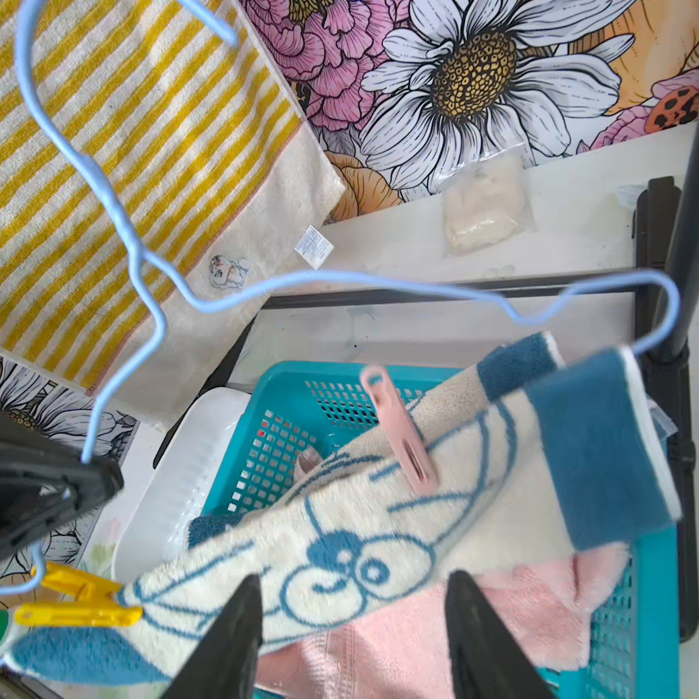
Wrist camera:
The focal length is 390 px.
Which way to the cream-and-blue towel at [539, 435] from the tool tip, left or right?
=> right
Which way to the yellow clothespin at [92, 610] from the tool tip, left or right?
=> left
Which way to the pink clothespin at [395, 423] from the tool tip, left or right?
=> right
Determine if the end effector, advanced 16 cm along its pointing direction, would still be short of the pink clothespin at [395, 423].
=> no
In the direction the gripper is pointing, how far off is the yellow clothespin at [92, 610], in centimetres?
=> 6.2
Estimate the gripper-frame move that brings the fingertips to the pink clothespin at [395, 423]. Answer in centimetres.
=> right by 1.9; down by 2.0; forward by 9.5
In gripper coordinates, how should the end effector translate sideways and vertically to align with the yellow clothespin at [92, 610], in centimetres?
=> left by 13.3; down by 10.5
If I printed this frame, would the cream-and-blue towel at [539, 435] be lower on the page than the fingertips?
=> no
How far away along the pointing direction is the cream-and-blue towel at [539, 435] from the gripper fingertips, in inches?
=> 3.6
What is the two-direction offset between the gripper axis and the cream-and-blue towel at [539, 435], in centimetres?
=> right by 8.8; down by 2.4
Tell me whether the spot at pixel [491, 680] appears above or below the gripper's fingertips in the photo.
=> below
